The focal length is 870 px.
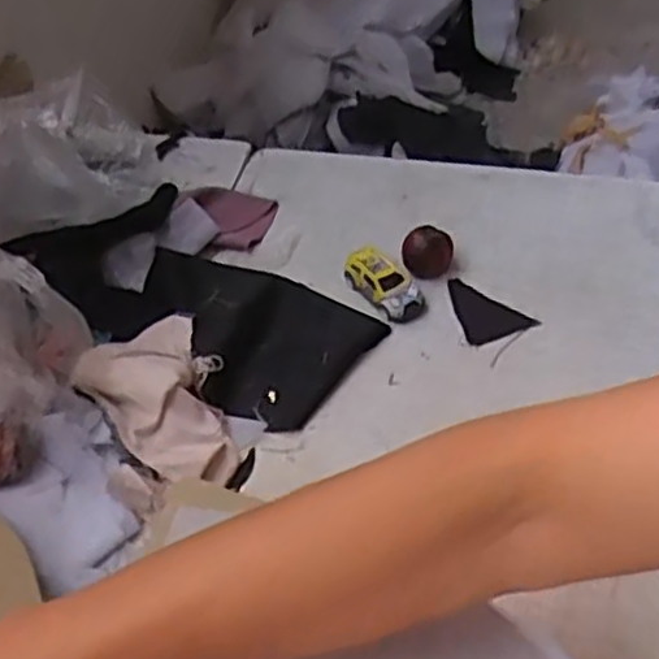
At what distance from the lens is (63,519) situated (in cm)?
50.6

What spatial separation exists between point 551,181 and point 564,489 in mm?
396

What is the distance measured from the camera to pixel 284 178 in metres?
0.691

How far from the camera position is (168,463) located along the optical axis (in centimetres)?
50.5

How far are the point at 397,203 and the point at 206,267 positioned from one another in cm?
15.6

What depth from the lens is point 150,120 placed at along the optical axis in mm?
1353

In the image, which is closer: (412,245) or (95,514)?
(95,514)

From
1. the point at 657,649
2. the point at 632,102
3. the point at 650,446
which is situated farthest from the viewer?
the point at 632,102

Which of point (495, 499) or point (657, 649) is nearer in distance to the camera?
point (495, 499)

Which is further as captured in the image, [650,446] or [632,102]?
[632,102]

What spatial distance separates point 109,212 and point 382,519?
32.4cm

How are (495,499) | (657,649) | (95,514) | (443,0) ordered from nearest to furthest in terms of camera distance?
(495,499) < (657,649) < (95,514) < (443,0)

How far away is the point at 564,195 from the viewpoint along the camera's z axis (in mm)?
632

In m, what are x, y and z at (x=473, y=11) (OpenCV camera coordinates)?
(0.246, -0.545, 1.455)

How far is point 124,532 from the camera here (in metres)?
0.500

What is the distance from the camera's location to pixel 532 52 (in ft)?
4.931

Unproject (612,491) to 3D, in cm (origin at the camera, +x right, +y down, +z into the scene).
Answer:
(9.6, 5.5, 29.3)

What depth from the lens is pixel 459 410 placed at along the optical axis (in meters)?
0.537

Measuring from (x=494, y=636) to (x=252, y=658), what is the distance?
102 millimetres

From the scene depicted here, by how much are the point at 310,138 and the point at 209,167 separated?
2.012ft

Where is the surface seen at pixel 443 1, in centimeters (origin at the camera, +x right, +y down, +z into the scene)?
(19.2, -55.3, 143.6)

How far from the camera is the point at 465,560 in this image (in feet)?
1.044

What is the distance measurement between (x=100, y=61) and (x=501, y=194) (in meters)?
1.119
